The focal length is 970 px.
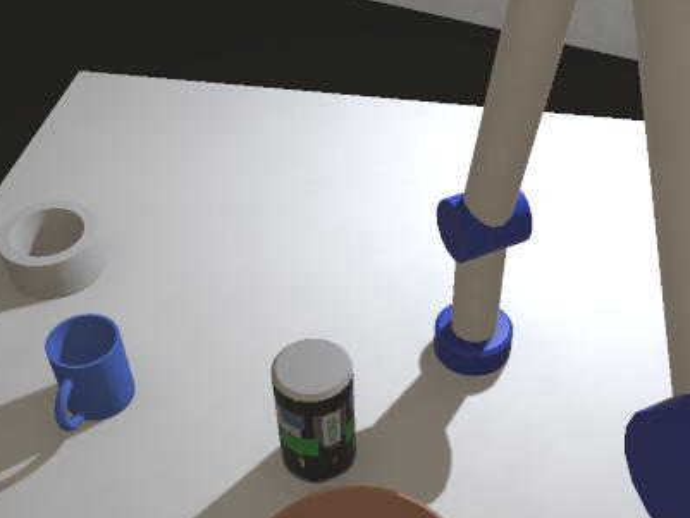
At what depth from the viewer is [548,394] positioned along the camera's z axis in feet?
2.948

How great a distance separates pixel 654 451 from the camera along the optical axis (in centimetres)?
34.9

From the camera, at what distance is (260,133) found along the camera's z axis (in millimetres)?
1214

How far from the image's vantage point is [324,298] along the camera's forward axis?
1000 mm

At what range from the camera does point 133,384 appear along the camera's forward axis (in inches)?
35.92

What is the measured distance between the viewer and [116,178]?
3.795 feet

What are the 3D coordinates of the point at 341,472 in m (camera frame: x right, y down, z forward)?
(-0.003, 0.185, 0.832)

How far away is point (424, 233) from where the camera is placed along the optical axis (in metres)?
1.069

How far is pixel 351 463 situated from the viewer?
0.841m

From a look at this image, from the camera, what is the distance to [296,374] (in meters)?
0.769

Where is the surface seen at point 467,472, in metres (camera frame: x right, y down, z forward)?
(0.107, 0.187, 0.839)
